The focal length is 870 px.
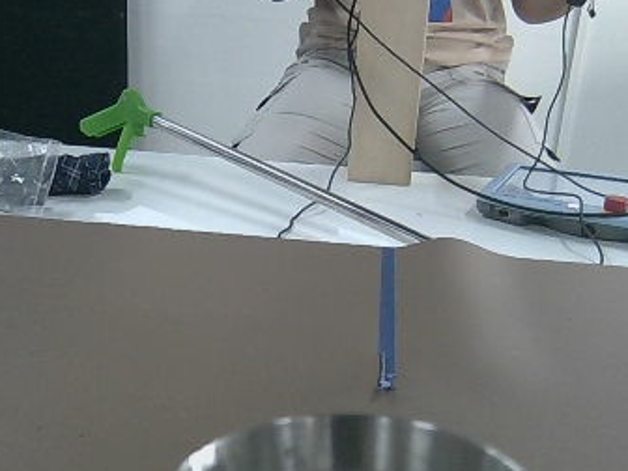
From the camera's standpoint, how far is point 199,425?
422mm

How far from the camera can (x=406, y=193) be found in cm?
126.2

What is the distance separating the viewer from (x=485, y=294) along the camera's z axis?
2.008 ft

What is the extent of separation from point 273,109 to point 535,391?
119.2 cm

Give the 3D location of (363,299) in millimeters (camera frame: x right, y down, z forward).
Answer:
(33, 44, 588)

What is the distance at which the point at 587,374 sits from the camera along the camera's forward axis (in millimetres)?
501

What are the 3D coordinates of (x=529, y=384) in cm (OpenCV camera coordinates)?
(12.0, 8.3, 48.7)

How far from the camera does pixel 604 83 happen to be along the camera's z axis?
2.569 meters

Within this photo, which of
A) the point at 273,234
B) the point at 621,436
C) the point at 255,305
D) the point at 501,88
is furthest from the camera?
the point at 501,88

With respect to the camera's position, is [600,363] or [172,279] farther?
[172,279]

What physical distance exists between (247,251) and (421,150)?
1.013 meters

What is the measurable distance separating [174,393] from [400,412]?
0.389 feet

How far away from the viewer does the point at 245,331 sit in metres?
0.528

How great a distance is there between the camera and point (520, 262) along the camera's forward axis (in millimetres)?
679

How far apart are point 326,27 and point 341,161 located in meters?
0.399

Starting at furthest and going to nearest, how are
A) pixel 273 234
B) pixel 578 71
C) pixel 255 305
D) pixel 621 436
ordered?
pixel 578 71
pixel 273 234
pixel 255 305
pixel 621 436

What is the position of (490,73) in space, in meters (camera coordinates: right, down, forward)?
(0.331, -0.302, 1.683)

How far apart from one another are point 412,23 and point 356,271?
687 millimetres

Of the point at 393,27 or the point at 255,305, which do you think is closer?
the point at 255,305

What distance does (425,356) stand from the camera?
512mm

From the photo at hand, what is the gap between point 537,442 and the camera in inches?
16.84

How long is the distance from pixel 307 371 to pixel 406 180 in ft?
2.739

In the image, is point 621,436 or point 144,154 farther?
point 144,154
